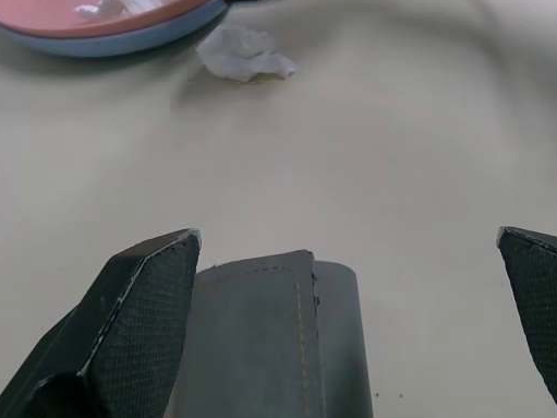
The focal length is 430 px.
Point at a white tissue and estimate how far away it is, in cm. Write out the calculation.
Location: (235, 54)
Edge pixels: (200, 44), (295, 66)
Size in the image = sqrt((295 - 200)**2 + (66 - 44)**2) = 98 px
Physical size ~ 6.2 cm
Distance = focal length * physical size / size in the image = 430 * 6.2 / 98 = 27.2 cm
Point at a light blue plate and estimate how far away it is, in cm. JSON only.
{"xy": [172, 30], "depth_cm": 27.7}
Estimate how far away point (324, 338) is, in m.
0.13
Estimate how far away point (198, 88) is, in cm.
26.2
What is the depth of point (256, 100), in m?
0.25
